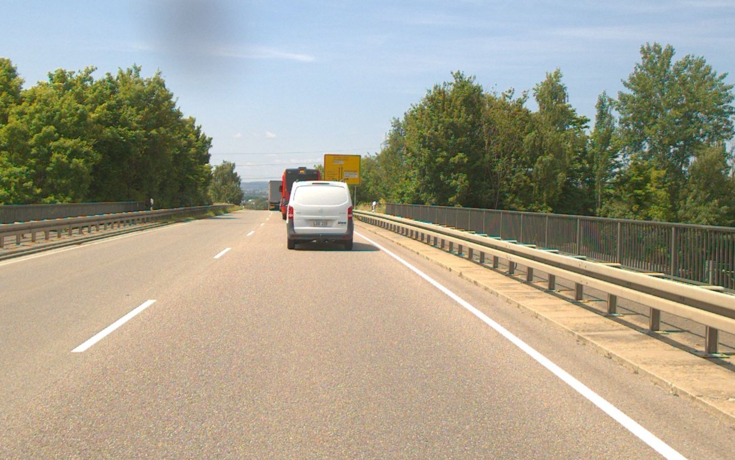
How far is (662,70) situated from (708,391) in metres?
66.2

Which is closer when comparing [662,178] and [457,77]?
[457,77]

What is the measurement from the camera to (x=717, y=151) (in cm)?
6498

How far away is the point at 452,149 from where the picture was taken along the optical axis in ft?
168

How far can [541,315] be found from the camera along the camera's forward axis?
1069 cm

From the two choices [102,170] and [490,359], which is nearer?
[490,359]

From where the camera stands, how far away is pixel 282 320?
1027 centimetres

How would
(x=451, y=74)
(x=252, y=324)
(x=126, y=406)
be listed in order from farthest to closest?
(x=451, y=74) > (x=252, y=324) > (x=126, y=406)

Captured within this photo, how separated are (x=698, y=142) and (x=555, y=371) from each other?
64.6 m

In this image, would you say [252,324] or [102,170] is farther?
[102,170]

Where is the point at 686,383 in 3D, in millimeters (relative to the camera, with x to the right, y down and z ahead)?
(2516, 1148, 6748)

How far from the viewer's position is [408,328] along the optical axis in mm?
9667

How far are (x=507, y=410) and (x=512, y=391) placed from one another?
0.48m

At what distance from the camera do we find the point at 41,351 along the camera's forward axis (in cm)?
823

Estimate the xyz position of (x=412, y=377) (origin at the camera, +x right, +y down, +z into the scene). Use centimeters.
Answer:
(38, 118, 713)

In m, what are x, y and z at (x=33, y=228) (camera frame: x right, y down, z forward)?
(-9.46, -0.04, 23.60)

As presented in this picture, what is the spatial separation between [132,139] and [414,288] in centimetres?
3748

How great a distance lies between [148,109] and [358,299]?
4819cm

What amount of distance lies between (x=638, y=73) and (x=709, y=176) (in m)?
11.9

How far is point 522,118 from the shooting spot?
54745mm

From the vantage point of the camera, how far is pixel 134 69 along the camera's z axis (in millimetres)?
57777

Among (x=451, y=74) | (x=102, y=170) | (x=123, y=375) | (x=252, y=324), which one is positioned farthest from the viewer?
(x=451, y=74)

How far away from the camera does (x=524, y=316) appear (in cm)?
1071
